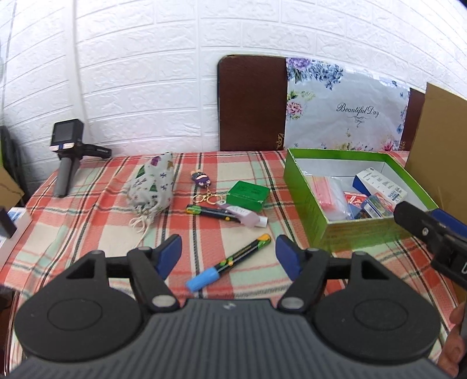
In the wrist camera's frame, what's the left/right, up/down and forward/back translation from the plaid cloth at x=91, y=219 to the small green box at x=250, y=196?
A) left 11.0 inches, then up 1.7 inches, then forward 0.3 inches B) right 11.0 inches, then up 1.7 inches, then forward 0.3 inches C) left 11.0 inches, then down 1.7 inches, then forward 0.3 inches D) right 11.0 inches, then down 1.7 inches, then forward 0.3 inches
B) right 11.0 inches, then up 1.7 inches, then forward 0.3 inches
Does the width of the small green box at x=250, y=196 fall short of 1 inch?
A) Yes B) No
B) No
